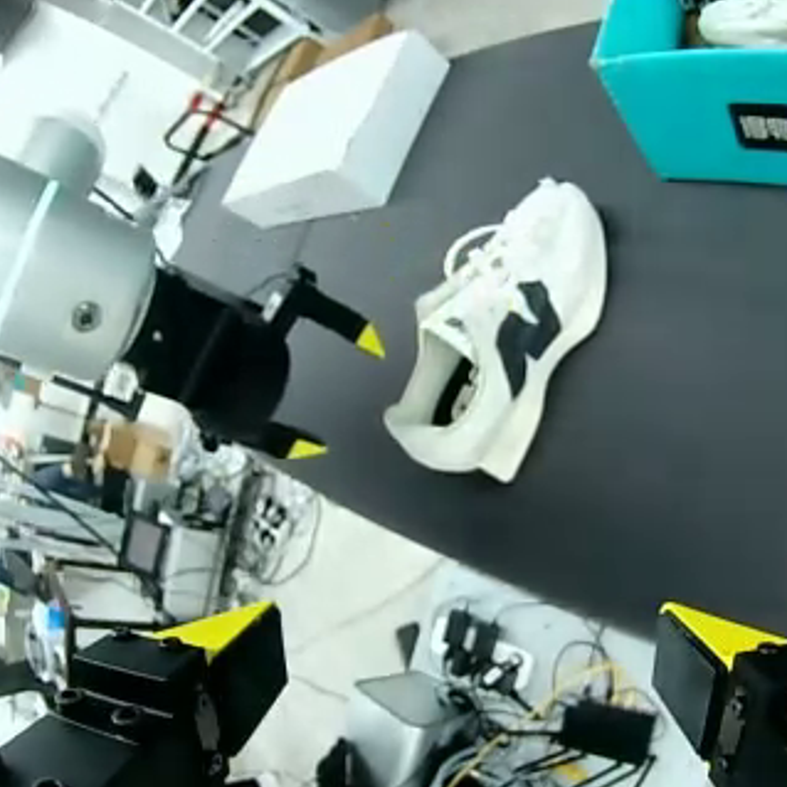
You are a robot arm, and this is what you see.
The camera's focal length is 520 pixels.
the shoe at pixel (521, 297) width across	13 cm.
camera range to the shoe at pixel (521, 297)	42 cm.
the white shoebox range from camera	63 cm.
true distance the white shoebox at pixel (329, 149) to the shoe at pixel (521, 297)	43 cm.
